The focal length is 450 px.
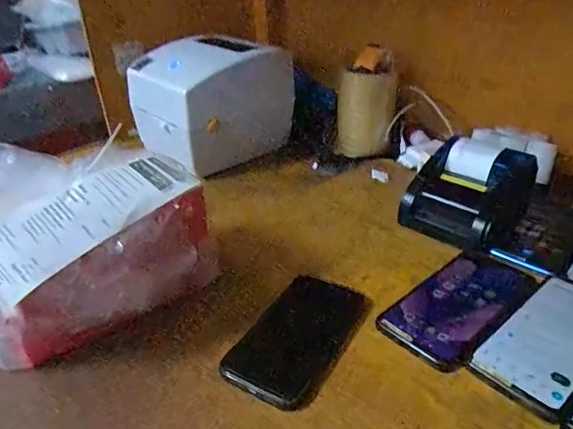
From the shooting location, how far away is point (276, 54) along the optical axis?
0.684 meters

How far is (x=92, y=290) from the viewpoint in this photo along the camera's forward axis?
0.362 m

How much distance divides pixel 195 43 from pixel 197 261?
407 mm

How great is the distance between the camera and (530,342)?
38.7 centimetres

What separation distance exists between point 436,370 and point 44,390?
1.116 ft

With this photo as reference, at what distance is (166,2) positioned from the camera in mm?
787

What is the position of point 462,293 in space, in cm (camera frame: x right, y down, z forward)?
(17.4, 7.9, 44.5)

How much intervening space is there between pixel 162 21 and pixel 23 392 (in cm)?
64.0

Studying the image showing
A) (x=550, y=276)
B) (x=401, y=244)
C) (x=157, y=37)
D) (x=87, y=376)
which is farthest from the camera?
(x=157, y=37)

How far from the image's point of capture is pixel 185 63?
68.5cm

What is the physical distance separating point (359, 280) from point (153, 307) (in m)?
0.211

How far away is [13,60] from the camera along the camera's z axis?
4.159ft

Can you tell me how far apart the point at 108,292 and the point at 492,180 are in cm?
44.7

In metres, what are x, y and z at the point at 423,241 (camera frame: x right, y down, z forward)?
(0.167, 0.033, 0.550)

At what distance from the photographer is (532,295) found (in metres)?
0.440

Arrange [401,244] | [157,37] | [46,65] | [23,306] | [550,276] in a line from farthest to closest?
[46,65]
[157,37]
[401,244]
[550,276]
[23,306]

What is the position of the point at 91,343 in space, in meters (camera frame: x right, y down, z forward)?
(-0.173, 0.115, 0.400)

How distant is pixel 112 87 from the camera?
785mm

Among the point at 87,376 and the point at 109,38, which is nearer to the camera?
the point at 87,376

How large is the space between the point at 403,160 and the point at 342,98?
13.8 cm

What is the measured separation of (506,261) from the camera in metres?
0.492

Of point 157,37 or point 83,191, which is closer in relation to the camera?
point 83,191

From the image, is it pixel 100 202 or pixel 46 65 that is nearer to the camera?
pixel 100 202
